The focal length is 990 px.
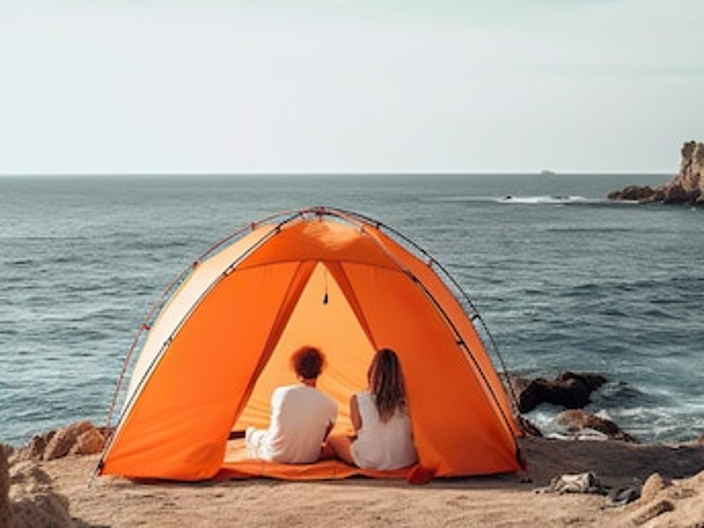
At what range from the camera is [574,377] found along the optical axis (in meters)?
20.5

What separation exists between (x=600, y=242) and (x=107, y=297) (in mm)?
37398

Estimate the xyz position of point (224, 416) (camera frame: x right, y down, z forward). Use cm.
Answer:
(-142, 170, 1128)

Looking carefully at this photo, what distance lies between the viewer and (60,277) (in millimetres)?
46480

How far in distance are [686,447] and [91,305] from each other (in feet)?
91.1

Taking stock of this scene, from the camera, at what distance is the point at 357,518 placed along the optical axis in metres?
9.14

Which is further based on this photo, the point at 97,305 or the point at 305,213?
the point at 97,305

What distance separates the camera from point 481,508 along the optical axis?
9.46 meters

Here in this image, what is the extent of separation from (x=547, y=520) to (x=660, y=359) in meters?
17.7

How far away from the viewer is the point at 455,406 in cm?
1122

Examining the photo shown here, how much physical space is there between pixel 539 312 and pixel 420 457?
23.9 m

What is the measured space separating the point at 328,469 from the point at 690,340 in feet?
64.4

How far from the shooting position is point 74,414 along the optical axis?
20.1m

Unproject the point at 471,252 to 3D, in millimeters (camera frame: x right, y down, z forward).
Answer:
(7134, -667, 58839)

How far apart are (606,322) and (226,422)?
889 inches

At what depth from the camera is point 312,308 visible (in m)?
13.9

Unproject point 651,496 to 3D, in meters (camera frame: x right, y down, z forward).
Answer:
(2.62, 2.03, 8.61)

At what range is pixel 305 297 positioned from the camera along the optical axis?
13831 millimetres

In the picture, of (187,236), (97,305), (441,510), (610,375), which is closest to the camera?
(441,510)

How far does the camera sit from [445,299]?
12.2 m

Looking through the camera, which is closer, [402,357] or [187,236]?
[402,357]

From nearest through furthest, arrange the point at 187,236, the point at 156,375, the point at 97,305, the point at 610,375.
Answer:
the point at 156,375 < the point at 610,375 < the point at 97,305 < the point at 187,236

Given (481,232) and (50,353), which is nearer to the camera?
(50,353)
